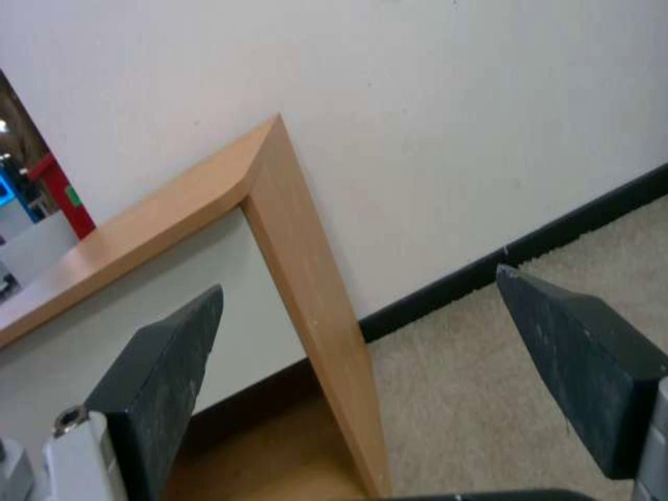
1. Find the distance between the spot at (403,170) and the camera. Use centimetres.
The spot at (403,170) sits about 70.0 centimetres away.
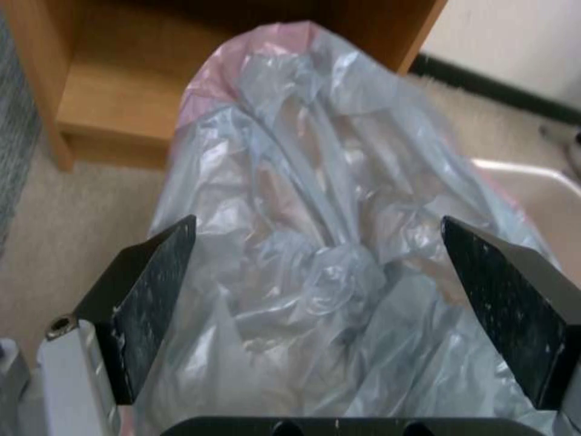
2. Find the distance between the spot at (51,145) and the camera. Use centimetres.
The spot at (51,145) sits about 34.7 centimetres away.
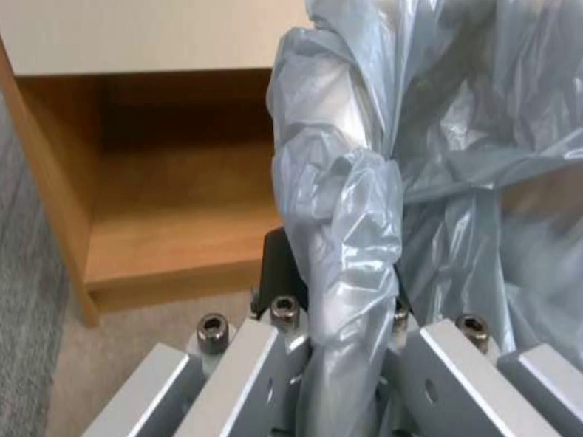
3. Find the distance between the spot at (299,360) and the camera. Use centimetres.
The spot at (299,360) sits about 9.7 centimetres away.
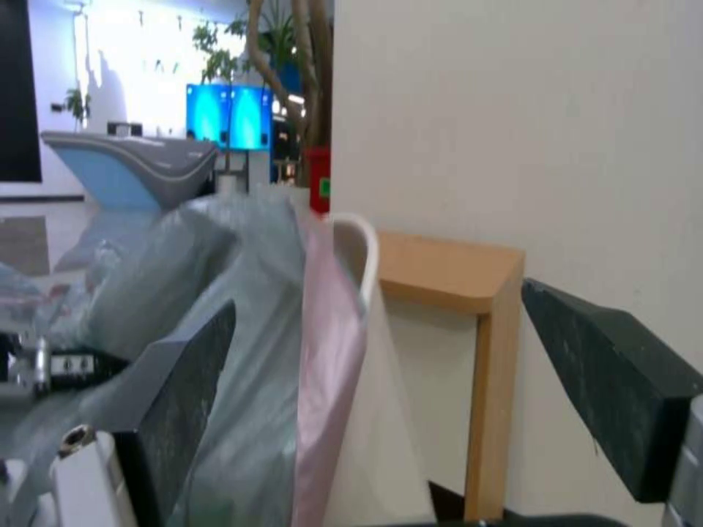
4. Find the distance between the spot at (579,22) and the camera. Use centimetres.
The spot at (579,22) sits about 56.9 centimetres away.
